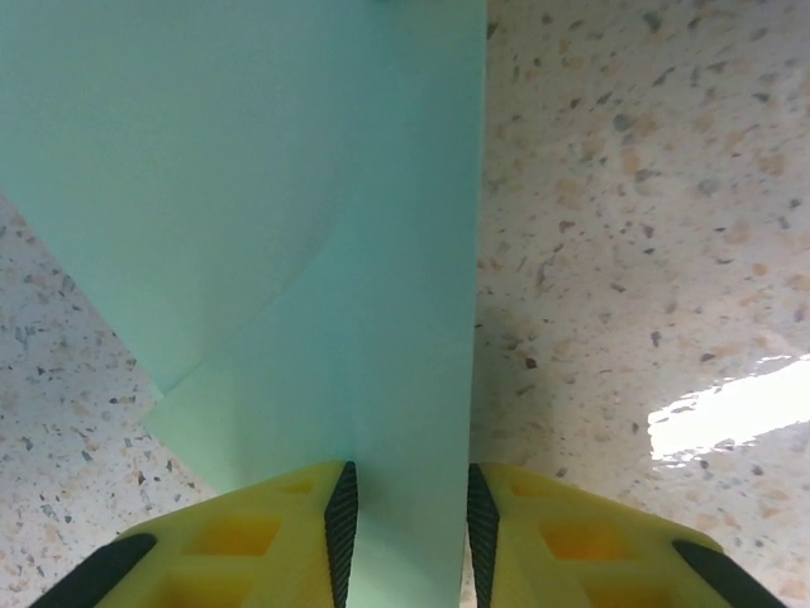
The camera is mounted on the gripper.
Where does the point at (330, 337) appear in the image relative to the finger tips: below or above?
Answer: The point at (330, 337) appears above the finger tips in the image.
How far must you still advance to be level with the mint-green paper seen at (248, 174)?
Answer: 2.9 cm from the fingertips.
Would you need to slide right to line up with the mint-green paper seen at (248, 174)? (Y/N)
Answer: N
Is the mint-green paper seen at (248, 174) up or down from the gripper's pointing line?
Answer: You'd move up.
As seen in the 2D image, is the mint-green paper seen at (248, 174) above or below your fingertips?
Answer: The mint-green paper seen at (248, 174) appears above the fingertips in the 2D image.
